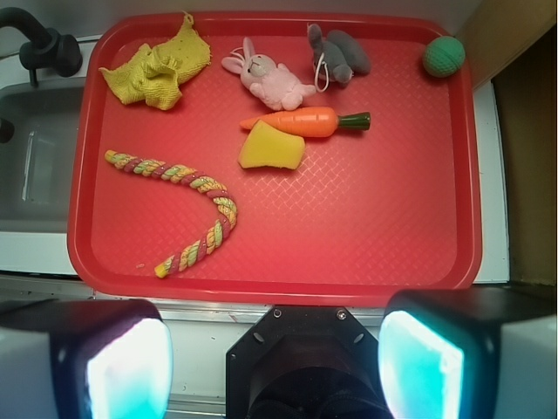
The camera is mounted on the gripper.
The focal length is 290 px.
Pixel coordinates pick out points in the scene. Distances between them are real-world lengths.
- What's the straight distance from the spot at (158, 128) over to the spot at (520, 192)? Reply in plain English.
- They're about 37.7 cm apart.
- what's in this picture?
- a red tray next to a small sink holds a yellow cloth, a twisted rope, a toy carrot, a yellow block-like piece, a green ball and two small plush toys, with a gripper at the bottom edge.
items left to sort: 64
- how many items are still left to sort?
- 64 items
- Calculate the distance from the spot at (498, 264) to the cloth at (159, 66). Reply in plain English.
- Estimated: 39.2 cm.
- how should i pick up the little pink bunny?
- grip it gently around its soft body so you don't squash it or tug on its ears.
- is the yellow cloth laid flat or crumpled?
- it's crumpled up in the corner of the tray.
- Any idea how far the spot at (473, 65) is from the spot at (533, 227)? Reply in plain English.
- Straight line: 17.6 cm.
